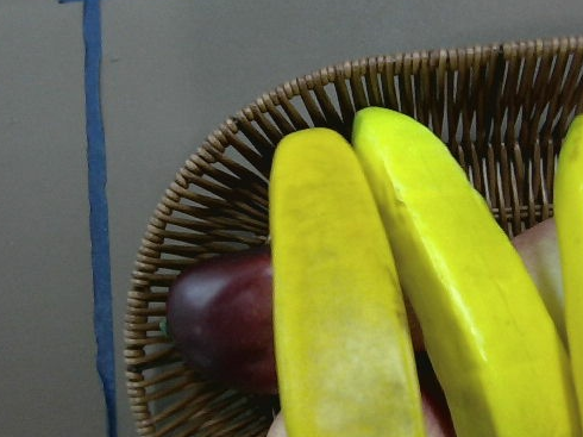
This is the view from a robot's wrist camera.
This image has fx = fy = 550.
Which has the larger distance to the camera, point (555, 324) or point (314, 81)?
point (314, 81)
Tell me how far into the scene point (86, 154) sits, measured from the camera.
approx. 0.28 meters
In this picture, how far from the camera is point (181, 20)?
approx. 0.27 meters
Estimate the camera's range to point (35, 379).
approx. 0.29 meters
